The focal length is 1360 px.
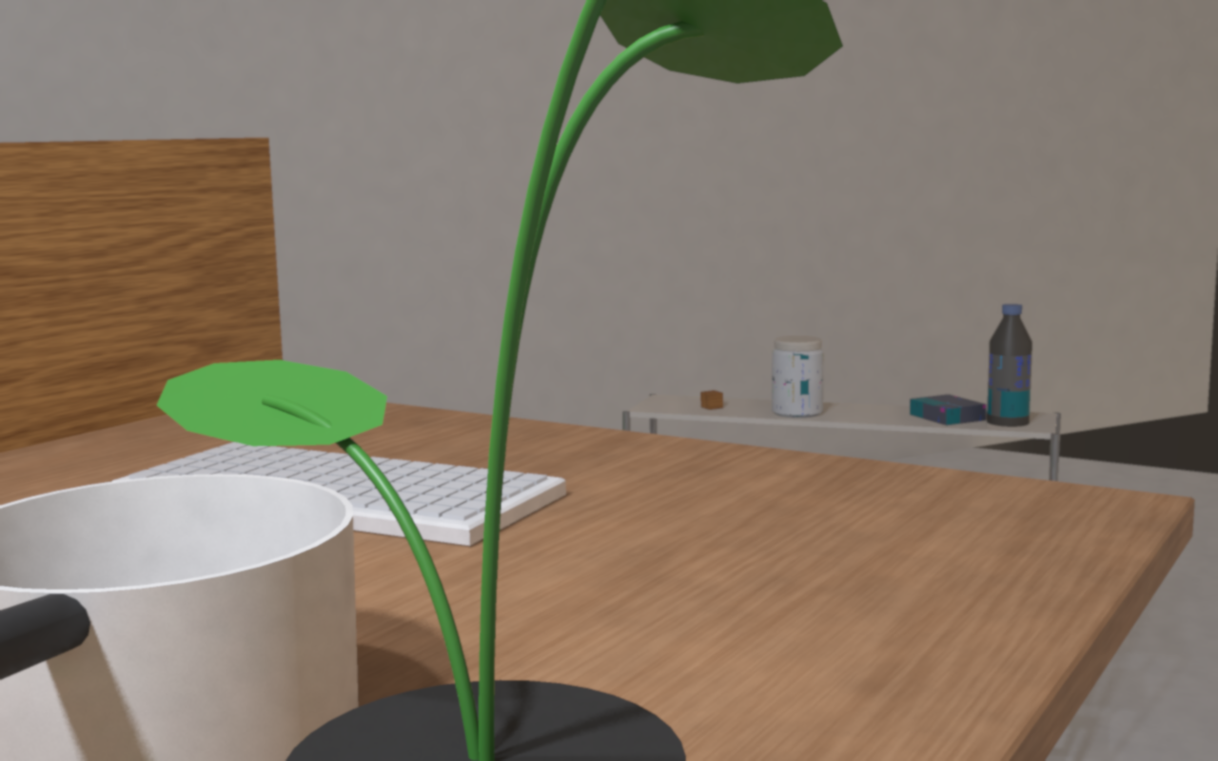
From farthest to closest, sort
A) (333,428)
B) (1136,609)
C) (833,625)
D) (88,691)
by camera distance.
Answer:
(1136,609) > (833,625) > (88,691) > (333,428)

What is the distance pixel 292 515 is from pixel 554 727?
0.995 ft

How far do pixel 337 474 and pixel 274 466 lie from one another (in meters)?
0.06

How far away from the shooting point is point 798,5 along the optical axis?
0.26 metres

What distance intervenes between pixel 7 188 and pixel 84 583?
0.59m

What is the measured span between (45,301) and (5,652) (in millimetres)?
791

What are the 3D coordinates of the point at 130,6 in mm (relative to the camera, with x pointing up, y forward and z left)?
(946, 3425, 1207)

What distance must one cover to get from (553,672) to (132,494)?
0.22 metres

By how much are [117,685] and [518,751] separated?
20.9cm

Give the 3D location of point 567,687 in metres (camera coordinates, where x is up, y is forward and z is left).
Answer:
(-0.090, 0.398, 0.012)

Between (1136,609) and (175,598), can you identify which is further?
(1136,609)

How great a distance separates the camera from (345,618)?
1.864 feet

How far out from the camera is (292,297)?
3.72 m

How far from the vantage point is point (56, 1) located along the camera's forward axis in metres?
3.35

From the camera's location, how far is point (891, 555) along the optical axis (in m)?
0.82

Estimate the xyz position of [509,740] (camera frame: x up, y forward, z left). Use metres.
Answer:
(-0.097, 0.364, 0.027)

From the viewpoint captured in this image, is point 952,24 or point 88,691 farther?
point 952,24

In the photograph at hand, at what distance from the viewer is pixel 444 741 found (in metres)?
0.36

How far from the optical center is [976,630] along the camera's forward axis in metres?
0.69

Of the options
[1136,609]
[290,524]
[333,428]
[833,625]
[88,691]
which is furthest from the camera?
[1136,609]

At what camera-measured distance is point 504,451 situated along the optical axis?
32.9 cm

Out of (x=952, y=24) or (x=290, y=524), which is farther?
(x=952, y=24)

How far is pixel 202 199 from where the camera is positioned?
4.218 feet
